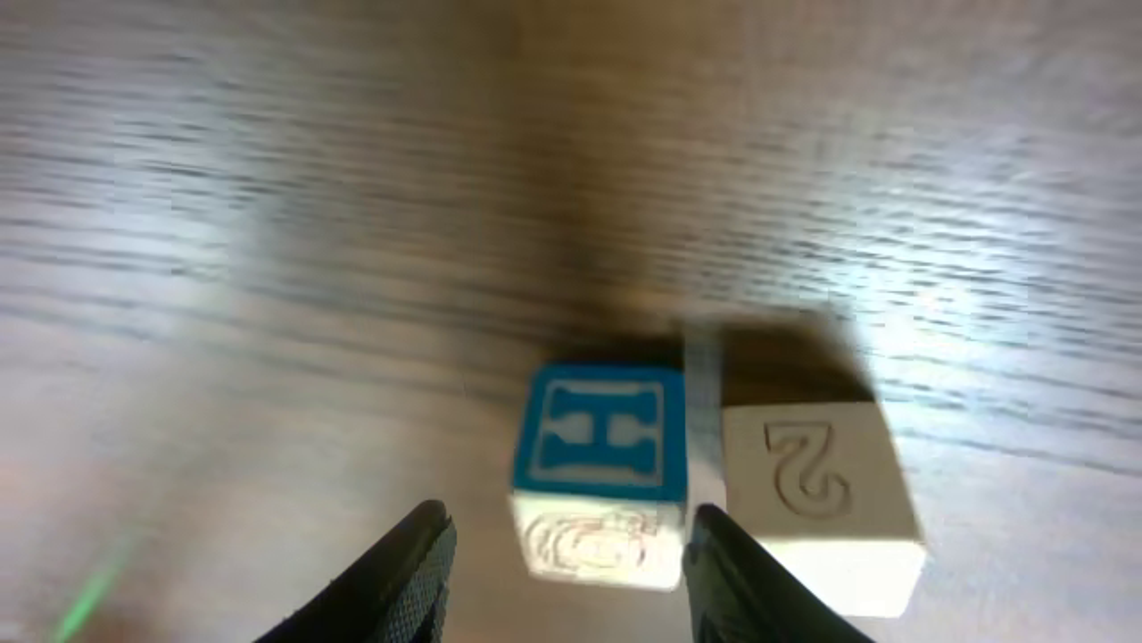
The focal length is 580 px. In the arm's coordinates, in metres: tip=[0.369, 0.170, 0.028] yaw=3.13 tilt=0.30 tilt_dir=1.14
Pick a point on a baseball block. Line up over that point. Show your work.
Baseball block: at (600, 449)
Going straight down, the gripper lands at: (568, 506)
Error right in the image ≈ 0.004 m
Error up in the image ≈ 0.004 m
Image right, in the arm's axes = (cos(yaw), sin(yaw)) = (cos(3.13), sin(3.13)) = (-1.000, 0.012)
Image up, in the arm's axes = (-sin(yaw), cos(yaw)) = (-0.012, -1.000)
Move = error right * image right + error up * image up = 0.004 * (-1.000, 0.012) + 0.004 * (-0.012, -1.000) = (-0.004, -0.004) m
New position = tip + move = (0.369, 0.170) + (-0.004, -0.004) = (0.365, 0.166) m
Length of the move = sqrt((-0.004)^2 + (-0.004)^2) = 0.006 m
Lined up before moving (within 0.02 m)? 0.006 < 0.02, so yes
